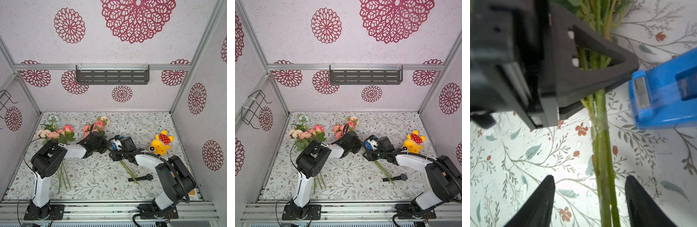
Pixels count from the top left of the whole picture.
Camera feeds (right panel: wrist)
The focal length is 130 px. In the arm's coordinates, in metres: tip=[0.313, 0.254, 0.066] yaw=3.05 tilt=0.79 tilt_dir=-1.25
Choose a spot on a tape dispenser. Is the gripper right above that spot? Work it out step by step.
Tape dispenser: at (685, 98)
Where the gripper would land: (591, 182)
Gap right in the image ≈ 0.073 m
Gap up in the image ≈ 0.060 m
Image right, in the arm's axes = (cos(yaw), sin(yaw)) = (cos(3.05), sin(3.05)) = (-0.996, 0.091)
Image up, in the arm's axes = (-sin(yaw), cos(yaw)) = (-0.091, -0.996)
Move = gap right × image right + gap up × image up = 0.073 × (-0.996, 0.091) + 0.060 × (-0.091, -0.996) = (-0.078, -0.053) m
Goal = tip + move = (0.313, 0.254) + (-0.078, -0.053) = (0.235, 0.201) m
Distance to move = √((-0.078)² + (-0.053)²) = 0.094 m
Lined up (within 0.02 m)? 0.094 ≥ 0.02, so no
